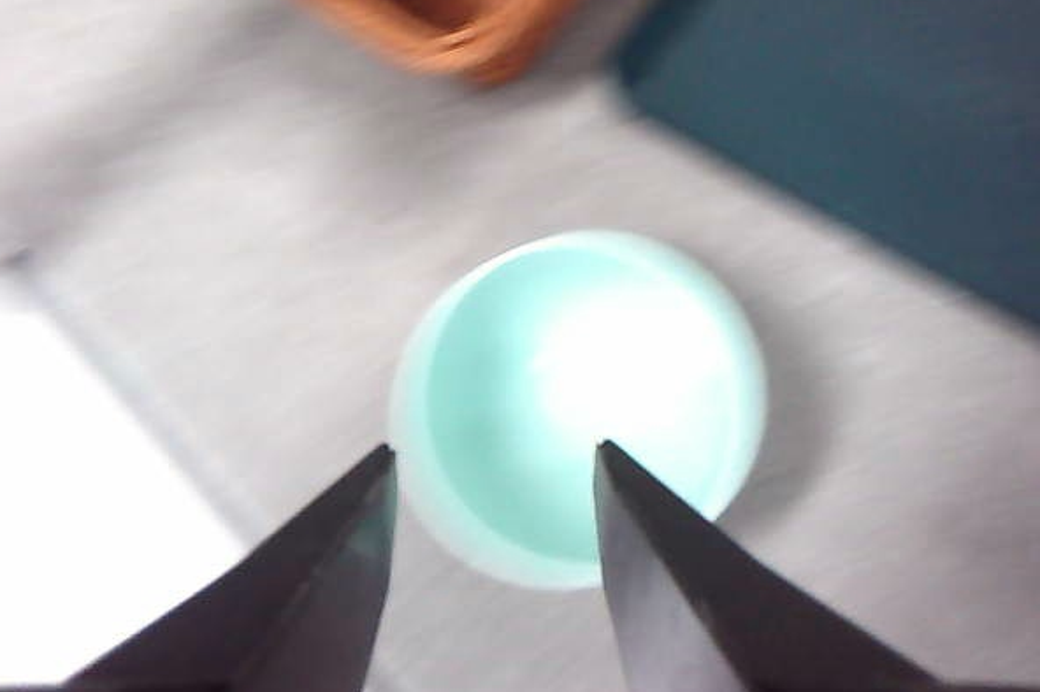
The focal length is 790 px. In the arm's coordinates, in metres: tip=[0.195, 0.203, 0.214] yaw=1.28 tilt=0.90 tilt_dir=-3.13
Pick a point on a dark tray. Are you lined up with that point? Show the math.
Dark tray: pixel (847, 43)
Where the gripper would land, going straight down: (677, 594)
Offset right in the picture ≈ 0.096 m
Offset up in the picture ≈ 0.218 m
Picture right, in the arm's axes = (cos(yaw), sin(yaw)) = (cos(1.28), sin(1.28)) = (0.287, 0.958)
Picture up, in the arm's axes = (-sin(yaw), cos(yaw)) = (-0.958, 0.287)
Move = offset right × picture right + offset up × picture up = 0.096 × (0.287, 0.958) + 0.218 × (-0.958, 0.287) = (-0.181, 0.155) m
New position = tip + move = (0.195, 0.203) + (-0.181, 0.155) = (0.014, 0.358) m
Length of the move = √((-0.181)² + 0.155²) = 0.238 m
Lined up (within 0.02 m)? 0.238 ≥ 0.02, so no
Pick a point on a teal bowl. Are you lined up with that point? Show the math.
Teal bowl: pixel (585, 338)
Where the gripper would land, going straight down: (677, 594)
Offset right in the picture ≈ -0.027 m
Offset up in the picture ≈ 0.100 m
Picture right, in the arm's axes = (cos(yaw), sin(yaw)) = (cos(1.28), sin(1.28)) = (0.287, 0.958)
Picture up, in the arm's axes = (-sin(yaw), cos(yaw)) = (-0.958, 0.287)
Move = offset right × picture right + offset up × picture up = -0.027 × (0.287, 0.958) + 0.100 × (-0.958, 0.287) = (-0.104, 0.003) m
New position = tip + move = (0.195, 0.203) + (-0.104, 0.003) = (0.091, 0.206) m
Length of the move = √((-0.104)² + 0.003²) = 0.104 m
Lined up (within 0.02 m)? 0.104 ≥ 0.02, so no
